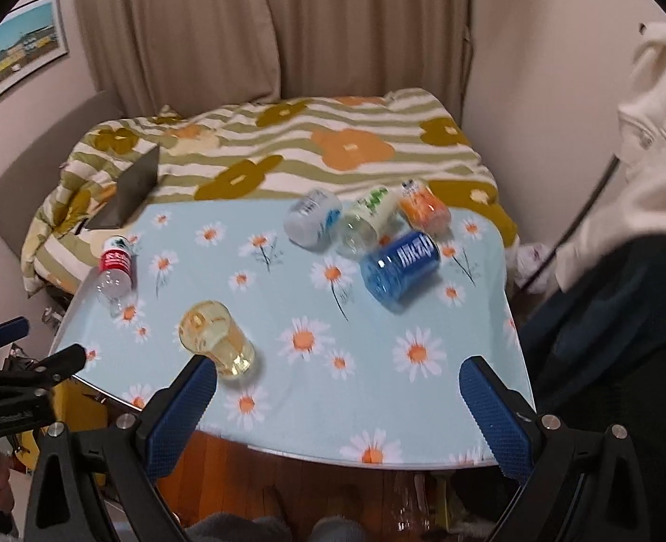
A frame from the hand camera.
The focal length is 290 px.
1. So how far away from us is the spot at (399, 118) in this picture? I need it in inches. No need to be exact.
43 in
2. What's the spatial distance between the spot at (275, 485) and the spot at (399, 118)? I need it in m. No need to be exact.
1.49 m
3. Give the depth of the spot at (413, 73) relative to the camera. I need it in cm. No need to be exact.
130 cm
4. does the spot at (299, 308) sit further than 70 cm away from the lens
No
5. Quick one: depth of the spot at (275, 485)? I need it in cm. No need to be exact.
78 cm
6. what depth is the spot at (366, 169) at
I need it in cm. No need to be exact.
87 cm
